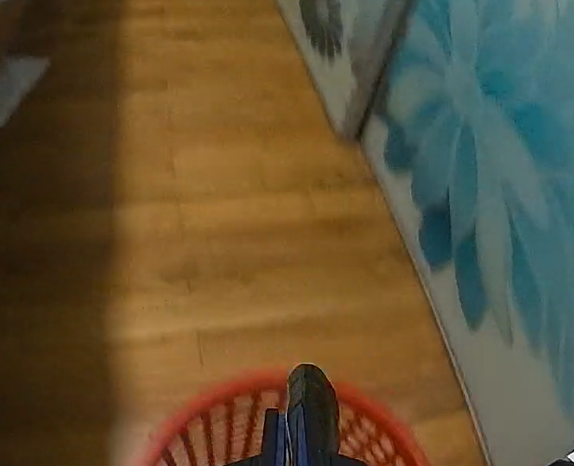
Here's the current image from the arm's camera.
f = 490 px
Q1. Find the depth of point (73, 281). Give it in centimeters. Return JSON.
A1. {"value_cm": 72.1}

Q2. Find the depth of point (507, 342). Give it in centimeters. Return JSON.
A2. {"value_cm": 62.3}

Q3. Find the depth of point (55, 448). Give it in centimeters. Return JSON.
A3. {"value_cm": 55.7}

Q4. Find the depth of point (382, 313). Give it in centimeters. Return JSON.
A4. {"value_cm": 78.7}

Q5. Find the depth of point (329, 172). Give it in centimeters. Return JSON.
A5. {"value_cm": 97.3}

